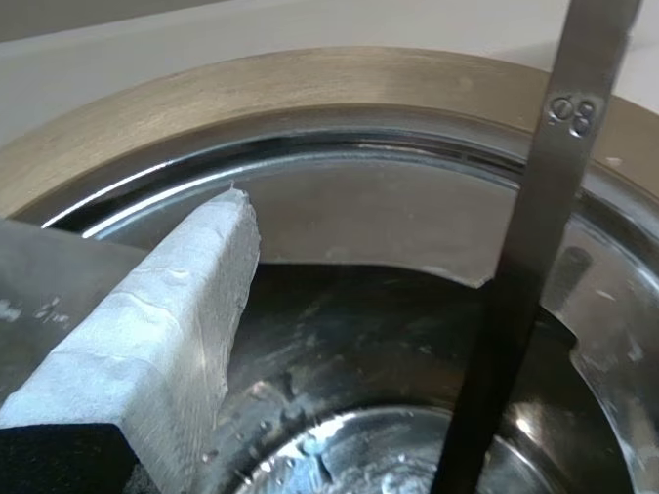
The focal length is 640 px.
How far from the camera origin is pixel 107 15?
264 mm

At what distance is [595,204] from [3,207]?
0.172m

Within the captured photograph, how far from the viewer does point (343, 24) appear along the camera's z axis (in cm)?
24.8

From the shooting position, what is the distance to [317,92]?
0.214 m

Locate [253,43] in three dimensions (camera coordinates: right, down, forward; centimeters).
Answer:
(-2.8, -7.7, 25.0)

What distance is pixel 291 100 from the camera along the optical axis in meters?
0.213

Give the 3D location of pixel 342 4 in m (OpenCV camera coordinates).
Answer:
(0.006, -0.096, 0.255)

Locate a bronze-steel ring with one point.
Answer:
(308, 81)

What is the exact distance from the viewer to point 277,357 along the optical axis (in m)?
0.164

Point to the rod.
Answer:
(563,180)

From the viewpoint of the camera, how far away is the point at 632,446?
14.2 centimetres

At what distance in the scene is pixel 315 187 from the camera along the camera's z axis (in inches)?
7.75

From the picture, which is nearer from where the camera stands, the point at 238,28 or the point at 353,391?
the point at 353,391

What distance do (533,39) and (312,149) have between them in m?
0.096

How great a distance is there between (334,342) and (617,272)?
0.080 metres

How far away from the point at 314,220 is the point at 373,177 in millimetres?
23

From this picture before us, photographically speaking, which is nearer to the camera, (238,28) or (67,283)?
(67,283)

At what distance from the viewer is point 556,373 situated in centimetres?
15.6
